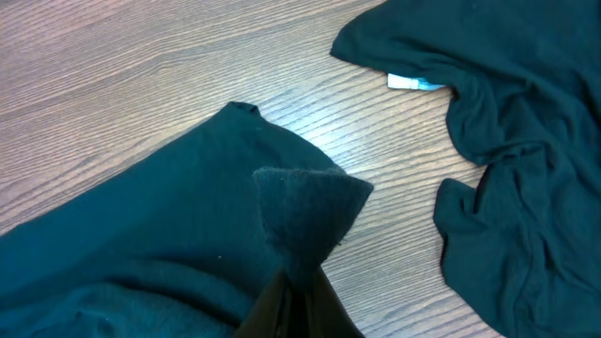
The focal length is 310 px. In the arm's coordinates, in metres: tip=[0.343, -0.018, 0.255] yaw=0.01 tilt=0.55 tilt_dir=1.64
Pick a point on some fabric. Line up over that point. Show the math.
Fabric: pixel (510, 51)
Where the gripper would land: (306, 225)
Gap right in the image ≈ 0.224 m
Gap up in the image ≈ 0.195 m
Image right, in the arm's axes = (cos(yaw), sin(yaw)) = (cos(0.01), sin(0.01)) = (1.000, 0.010)
Image up, in the arm's axes = (-sin(yaw), cos(yaw)) = (-0.010, 1.000)
Move = gap right × image right + gap up × image up = 0.224 × (1.000, 0.010) + 0.195 × (-0.010, 1.000) = (0.222, 0.197) m
Target = tip + move = (0.343, -0.018) + (0.222, 0.197) = (0.565, 0.179) m
Distance to move = √(0.222² + 0.197²) = 0.297 m
Lined up already (within 0.02 m)? 0.297 ≥ 0.02, so no
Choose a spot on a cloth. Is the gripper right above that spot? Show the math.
Cloth: pixel (148, 261)
Where the gripper would land: (306, 225)
Gap right in the image ≈ -0.182 m
Gap up in the image ≈ -0.044 m
Image right, in the arm's axes = (cos(yaw), sin(yaw)) = (cos(0.01), sin(0.01)) = (1.000, 0.010)
Image up, in the arm's axes = (-sin(yaw), cos(yaw)) = (-0.010, 1.000)
Move = gap right × image right + gap up × image up = -0.182 × (1.000, 0.010) + (-0.044) × (-0.010, 1.000) = (-0.182, -0.046) m
Target = tip + move = (0.343, -0.018) + (-0.182, -0.046) = (0.161, -0.064) m
Distance to move = √((-0.182)² + (-0.046)²) = 0.188 m
Lined up (within 0.02 m)? 0.188 ≥ 0.02, so no
